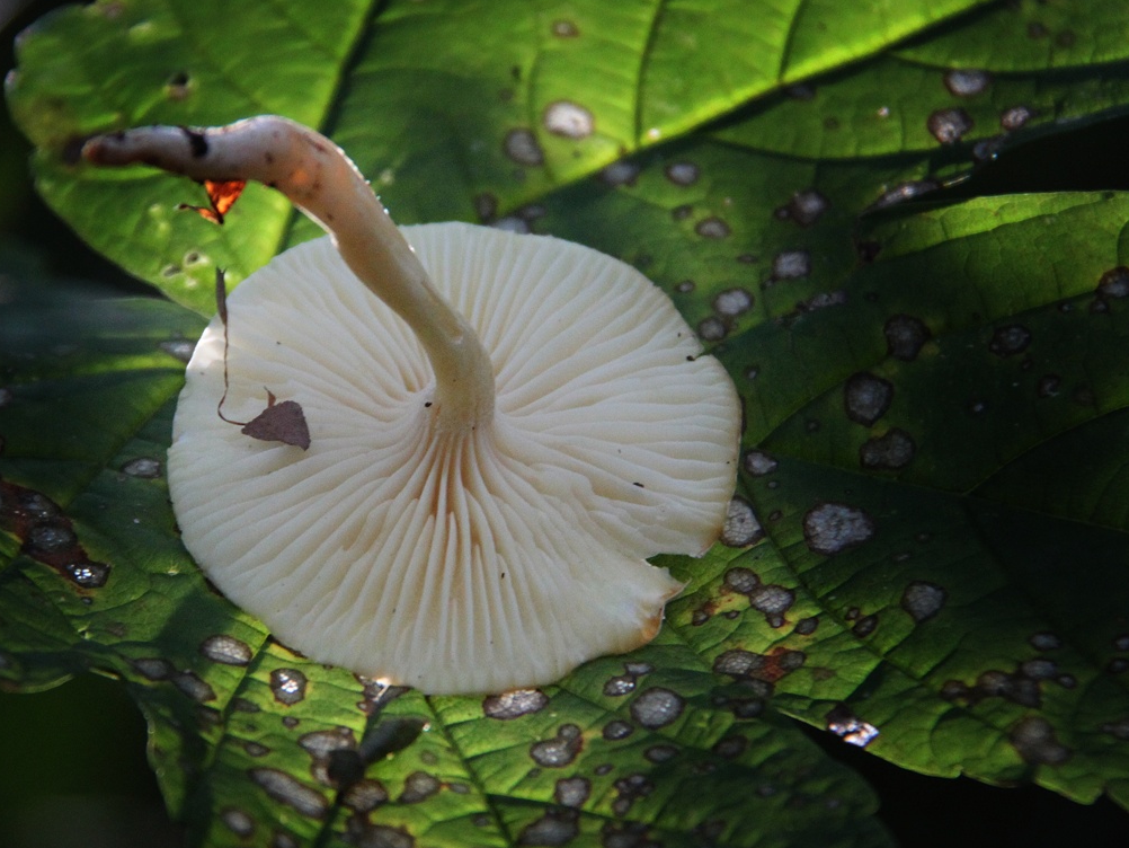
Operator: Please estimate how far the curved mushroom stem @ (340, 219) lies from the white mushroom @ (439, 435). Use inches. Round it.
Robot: 1
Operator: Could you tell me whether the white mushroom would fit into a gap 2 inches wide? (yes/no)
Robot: yes
